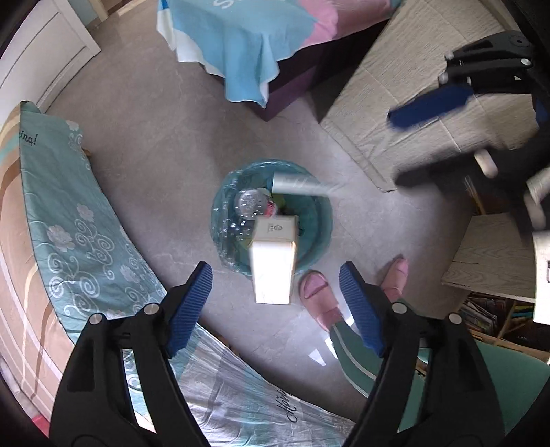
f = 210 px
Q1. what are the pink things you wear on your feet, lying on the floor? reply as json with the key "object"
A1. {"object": "slippers"}

Q2. what is the distance from camera to the spot at pixel x=149, y=72 minus the distance to the spot seen at x=249, y=203
A2. 239 millimeters.

Q3. I'd like the distance from the camera to the blue-pink cloth seen at x=254, y=41.
A3. 283 millimeters.

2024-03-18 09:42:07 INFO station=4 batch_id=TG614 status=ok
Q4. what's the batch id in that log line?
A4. TG614

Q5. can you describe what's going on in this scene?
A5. the camera looks down at a grey floor where a round teal container holds a few items, with a white box-like object right above or in it. patterned blue fabric hangs along the left side, and a blue and pink cloth drapes over something dark at the top. dark gripper parts show along the bottom and right edges.

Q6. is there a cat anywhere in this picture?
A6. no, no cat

Q7. Let me know the depth of the spot seen at x=319, y=220.
A7. 466 millimeters.

Q8. depth check: the spot seen at x=297, y=183 beyond the spot at pixel x=313, y=304? (Y/N)
A8. N.

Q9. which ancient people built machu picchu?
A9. the inca built machu picchu.

